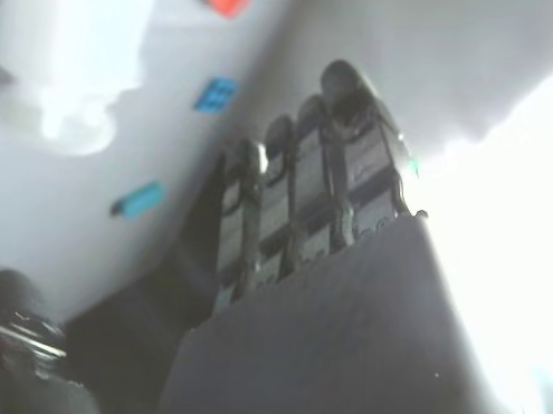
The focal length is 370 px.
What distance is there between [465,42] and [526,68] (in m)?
0.07

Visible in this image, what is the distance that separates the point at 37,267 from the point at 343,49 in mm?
473

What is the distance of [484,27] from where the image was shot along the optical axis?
16.19 inches

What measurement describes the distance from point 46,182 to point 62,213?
6.7 cm

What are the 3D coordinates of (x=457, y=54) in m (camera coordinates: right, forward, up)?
(0.209, 0.434, 0.177)

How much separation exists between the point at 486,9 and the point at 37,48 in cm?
43.0

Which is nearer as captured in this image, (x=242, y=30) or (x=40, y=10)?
(x=40, y=10)

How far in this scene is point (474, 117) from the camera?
0.46 m

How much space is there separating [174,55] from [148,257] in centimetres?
46.2

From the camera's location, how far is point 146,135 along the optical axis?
1.347 feet

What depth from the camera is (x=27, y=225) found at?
373 mm

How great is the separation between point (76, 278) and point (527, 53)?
2.161ft

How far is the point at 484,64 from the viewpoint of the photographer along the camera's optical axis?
0.43 m

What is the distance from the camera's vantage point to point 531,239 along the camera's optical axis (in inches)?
19.96

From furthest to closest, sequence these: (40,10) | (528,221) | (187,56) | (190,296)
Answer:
(190,296) → (528,221) → (187,56) → (40,10)

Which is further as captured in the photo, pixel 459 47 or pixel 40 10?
pixel 459 47

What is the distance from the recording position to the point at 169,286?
817 millimetres

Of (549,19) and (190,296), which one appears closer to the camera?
(549,19)

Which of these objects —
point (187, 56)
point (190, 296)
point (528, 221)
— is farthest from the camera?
point (190, 296)

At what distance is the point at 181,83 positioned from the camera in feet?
1.26

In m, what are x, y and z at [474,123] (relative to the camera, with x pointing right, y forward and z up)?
(0.244, 0.463, 0.103)

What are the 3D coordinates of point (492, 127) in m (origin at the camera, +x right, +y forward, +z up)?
(0.264, 0.457, 0.097)

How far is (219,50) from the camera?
39.2 cm
